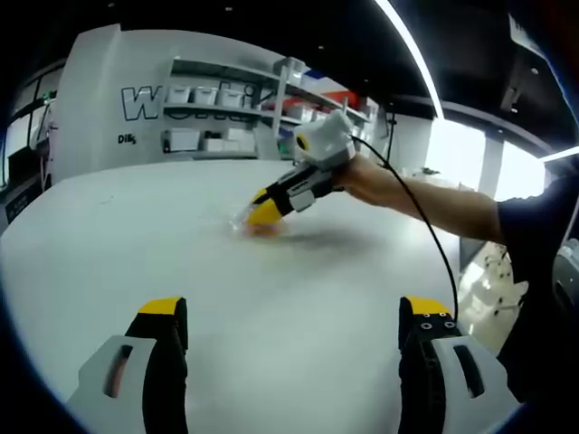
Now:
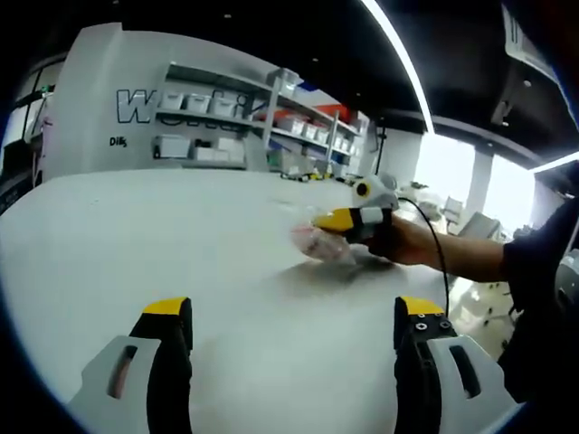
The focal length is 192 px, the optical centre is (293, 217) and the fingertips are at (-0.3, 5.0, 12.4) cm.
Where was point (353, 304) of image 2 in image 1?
[356, 298]
